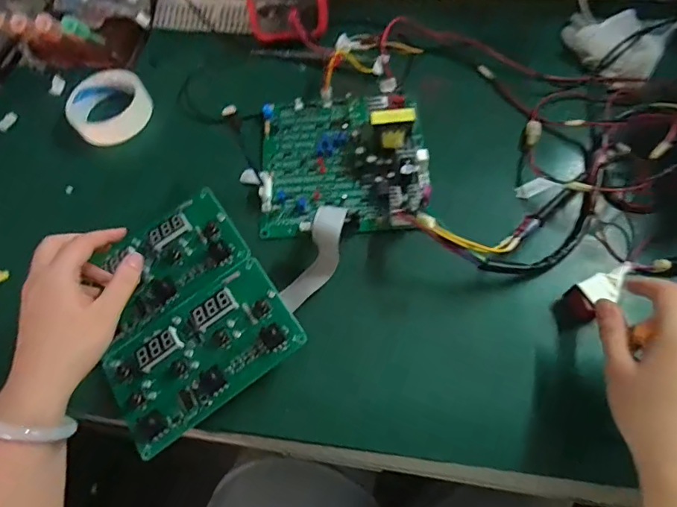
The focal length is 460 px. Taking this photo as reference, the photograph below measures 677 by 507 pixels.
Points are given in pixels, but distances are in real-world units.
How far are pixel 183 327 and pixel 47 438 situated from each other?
0.421 feet

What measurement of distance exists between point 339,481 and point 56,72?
0.635m

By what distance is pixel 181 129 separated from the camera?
0.552 m

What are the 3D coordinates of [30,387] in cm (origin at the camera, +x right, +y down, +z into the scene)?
(-21.5, 9.3, 32.0)

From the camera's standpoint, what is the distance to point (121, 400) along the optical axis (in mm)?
397

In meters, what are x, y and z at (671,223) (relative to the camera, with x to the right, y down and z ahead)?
(0.332, -0.030, 0.457)

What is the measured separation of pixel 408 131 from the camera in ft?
1.551

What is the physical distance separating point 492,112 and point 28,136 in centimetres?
62.0

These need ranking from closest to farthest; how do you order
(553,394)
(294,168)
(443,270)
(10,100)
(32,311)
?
(32,311) → (553,394) → (443,270) → (294,168) → (10,100)

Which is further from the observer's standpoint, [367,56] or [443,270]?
[367,56]

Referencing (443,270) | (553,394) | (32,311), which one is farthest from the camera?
(443,270)

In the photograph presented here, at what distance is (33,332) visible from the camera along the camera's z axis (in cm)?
33.4

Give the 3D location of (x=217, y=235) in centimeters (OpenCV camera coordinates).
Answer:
(-11.8, -1.7, 44.7)

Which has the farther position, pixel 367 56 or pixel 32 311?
pixel 367 56

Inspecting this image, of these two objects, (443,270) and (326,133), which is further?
(326,133)

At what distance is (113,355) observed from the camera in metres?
0.416

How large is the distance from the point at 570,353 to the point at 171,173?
0.466m

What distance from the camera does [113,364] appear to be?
410 millimetres

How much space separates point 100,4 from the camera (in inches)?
23.20

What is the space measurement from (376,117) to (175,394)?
12.67 inches

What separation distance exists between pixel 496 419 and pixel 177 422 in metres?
0.275

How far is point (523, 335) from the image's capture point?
0.415 m

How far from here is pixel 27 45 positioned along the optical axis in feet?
1.911
